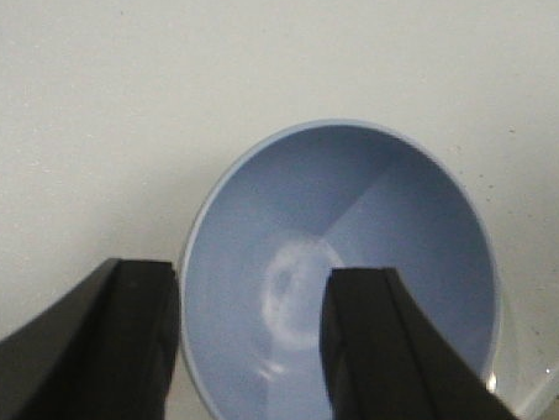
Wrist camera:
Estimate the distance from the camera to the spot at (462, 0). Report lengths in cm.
It's about 34.4 centimetres away.
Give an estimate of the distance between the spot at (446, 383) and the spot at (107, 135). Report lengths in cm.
Estimated: 24.8 centimetres.
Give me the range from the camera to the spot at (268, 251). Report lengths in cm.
I'd estimate 27.8 centimetres.
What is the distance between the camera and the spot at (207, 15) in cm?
31.8 centimetres from the camera.
